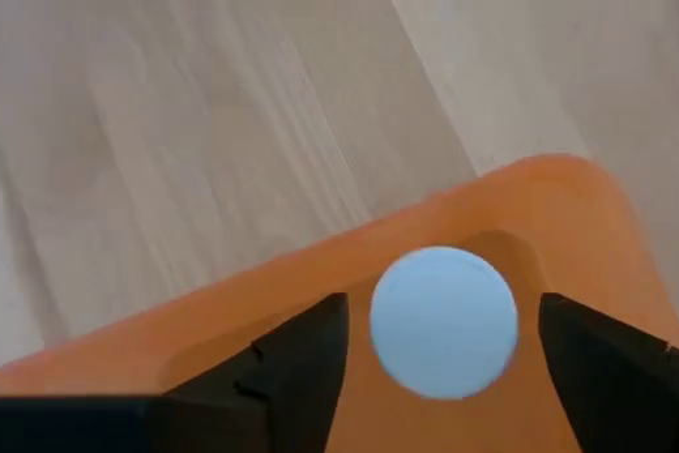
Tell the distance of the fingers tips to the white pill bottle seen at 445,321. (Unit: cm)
1.0 cm
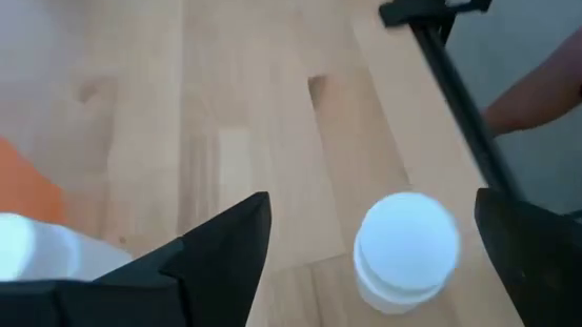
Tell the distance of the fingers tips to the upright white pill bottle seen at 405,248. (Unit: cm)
2.5 cm
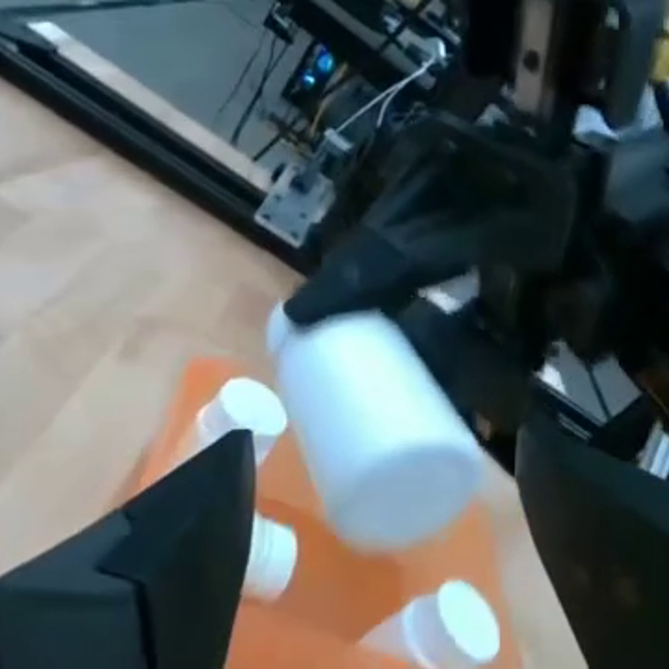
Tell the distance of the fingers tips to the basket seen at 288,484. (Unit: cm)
26.3 cm
